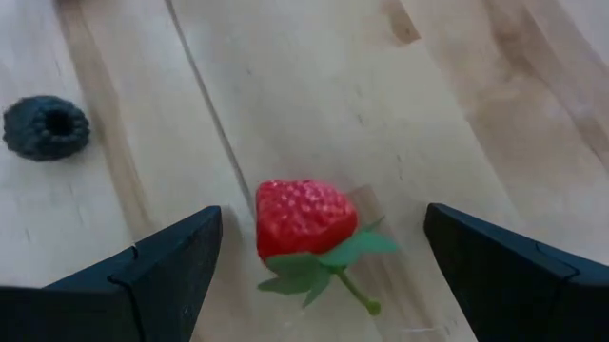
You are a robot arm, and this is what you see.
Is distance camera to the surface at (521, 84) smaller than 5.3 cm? no
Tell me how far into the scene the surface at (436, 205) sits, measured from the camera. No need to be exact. 11 cm
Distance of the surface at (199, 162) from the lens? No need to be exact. 11 cm
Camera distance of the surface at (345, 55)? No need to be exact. 12 cm
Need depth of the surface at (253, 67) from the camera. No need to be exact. 12 cm
